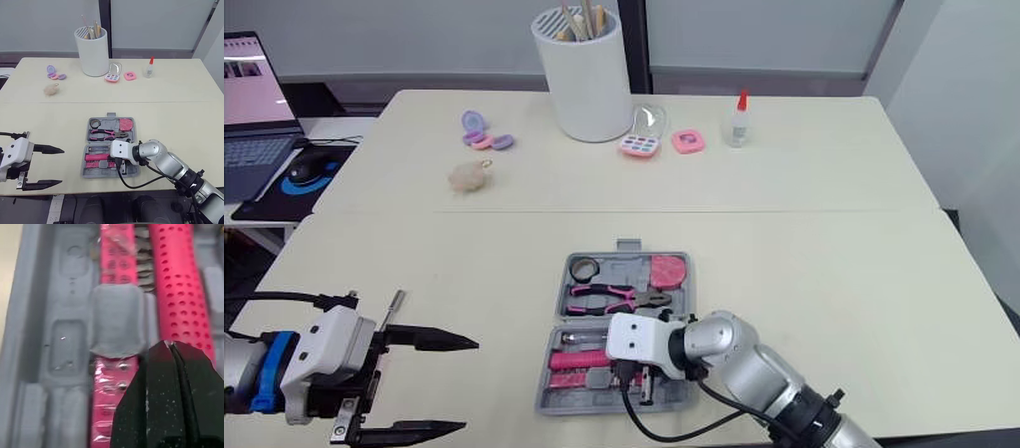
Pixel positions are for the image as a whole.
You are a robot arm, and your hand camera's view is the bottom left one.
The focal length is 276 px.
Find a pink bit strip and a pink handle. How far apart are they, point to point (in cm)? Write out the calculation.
Pink bit strip: at (114, 249), depth ~ 12.8 cm
Pink handle: at (178, 270), depth ~ 12.5 cm
Difference in the image plane ~ 3.2 cm
Depth difference = 12.8 - 12.5 = 0.3 cm
Total distance = sqrt(difference in the image plane**2 + depth difference**2) = sqrt(3.2**2 + 0.3**2) = 3.2 cm
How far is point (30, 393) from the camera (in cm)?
10.0
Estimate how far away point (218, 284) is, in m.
0.132
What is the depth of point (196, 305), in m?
0.118
